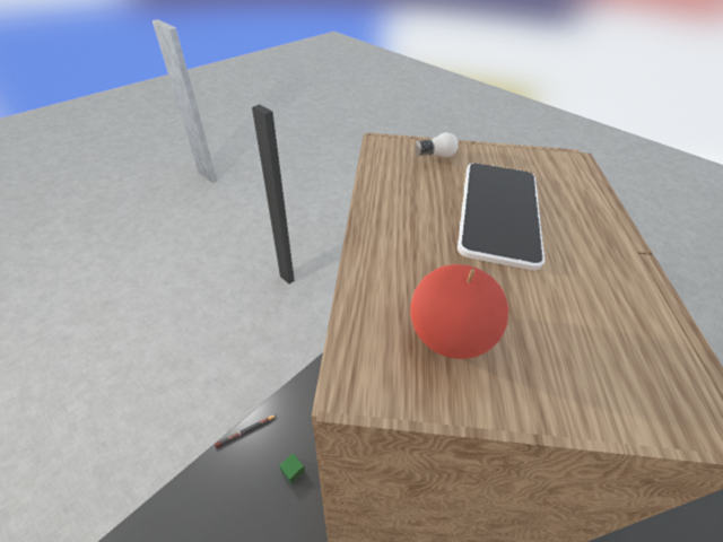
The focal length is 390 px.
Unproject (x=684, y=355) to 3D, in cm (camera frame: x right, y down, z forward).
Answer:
(22.9, 6.0, 27.6)

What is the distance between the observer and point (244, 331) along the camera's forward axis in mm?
2038

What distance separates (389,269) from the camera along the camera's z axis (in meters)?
0.32

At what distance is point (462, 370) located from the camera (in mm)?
260

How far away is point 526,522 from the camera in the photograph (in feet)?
1.17

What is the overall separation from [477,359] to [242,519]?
60.4 centimetres

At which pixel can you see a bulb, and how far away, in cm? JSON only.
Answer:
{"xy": [437, 146], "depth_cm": 43.0}

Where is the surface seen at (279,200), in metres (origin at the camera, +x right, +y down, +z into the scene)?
(-0.390, -0.336, 1.845)

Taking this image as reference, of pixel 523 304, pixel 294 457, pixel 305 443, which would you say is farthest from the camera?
pixel 305 443

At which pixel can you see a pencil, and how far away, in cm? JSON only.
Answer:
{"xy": [243, 431], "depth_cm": 75.0}

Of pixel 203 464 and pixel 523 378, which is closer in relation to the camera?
pixel 523 378

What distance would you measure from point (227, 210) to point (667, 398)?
9.083 feet

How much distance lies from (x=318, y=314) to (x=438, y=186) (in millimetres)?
1785

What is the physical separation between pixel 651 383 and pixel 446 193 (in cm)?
23.5

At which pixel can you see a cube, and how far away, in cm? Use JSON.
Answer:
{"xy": [292, 468], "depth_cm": 68.9}

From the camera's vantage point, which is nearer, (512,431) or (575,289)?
(512,431)

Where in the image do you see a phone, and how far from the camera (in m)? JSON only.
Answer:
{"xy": [501, 217], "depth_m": 0.363}

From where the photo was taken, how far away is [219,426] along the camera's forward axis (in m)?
1.70

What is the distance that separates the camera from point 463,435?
230 mm

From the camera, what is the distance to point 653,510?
0.30 meters

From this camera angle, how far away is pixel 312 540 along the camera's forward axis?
0.64 m
